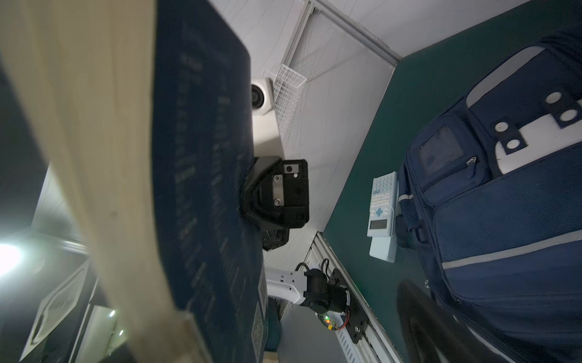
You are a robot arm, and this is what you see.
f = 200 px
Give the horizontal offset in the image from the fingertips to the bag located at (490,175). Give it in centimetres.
right: 32.0
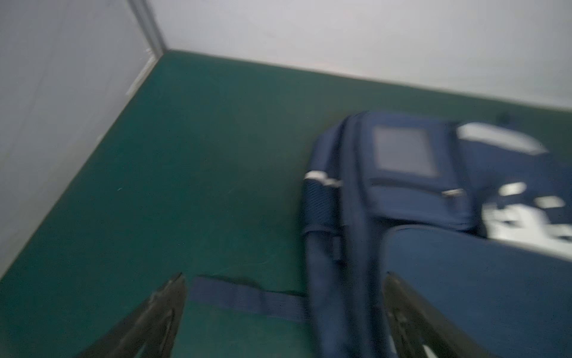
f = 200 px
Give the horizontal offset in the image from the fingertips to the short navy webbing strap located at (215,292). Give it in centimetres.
left: 8.3
